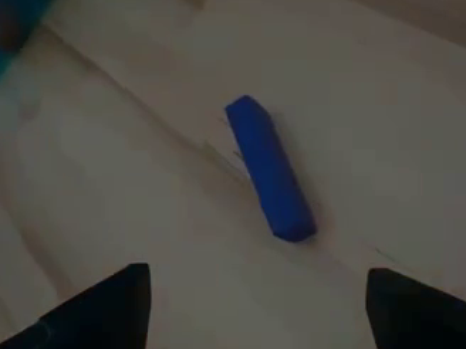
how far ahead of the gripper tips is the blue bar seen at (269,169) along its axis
About 119 millimetres
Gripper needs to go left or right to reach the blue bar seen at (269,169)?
Right
